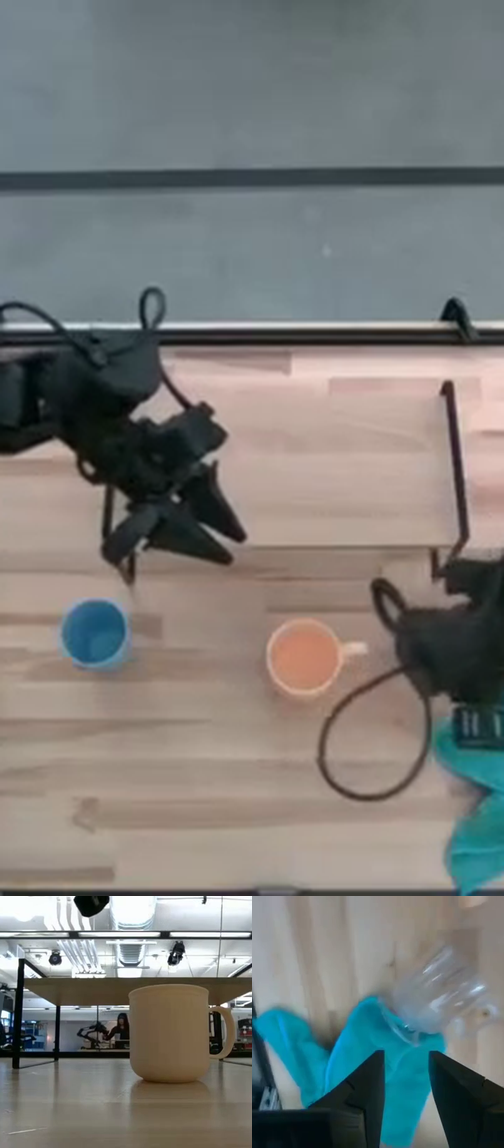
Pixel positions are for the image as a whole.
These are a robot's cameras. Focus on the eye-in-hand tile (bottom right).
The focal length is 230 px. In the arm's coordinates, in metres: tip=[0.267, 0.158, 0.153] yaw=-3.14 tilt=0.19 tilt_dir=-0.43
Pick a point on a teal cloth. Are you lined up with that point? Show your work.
Teal cloth: pixel (402, 1074)
Where the gripper would land: (422, 1012)
Gap right in the image ≈ -0.022 m
Gap up in the image ≈ -0.097 m
Image right, in the arm's axes = (cos(yaw), sin(yaw)) = (cos(-3.14), sin(-3.14)) = (-1.000, -0.002)
Image up, in the arm's axes = (-sin(yaw), cos(yaw)) = (0.002, -1.000)
Move = gap right · image right + gap up · image up = -0.022 · (-1.000, -0.002) + (-0.097) · (0.002, -1.000) = (0.022, 0.097) m
Goal = tip + move = (0.267, 0.158) + (0.022, 0.097) = (0.289, 0.255) m
Distance to move = √(0.022² + 0.097²) = 0.099 m
Lined up (within 0.02 m)? 0.099 ≥ 0.02, so no
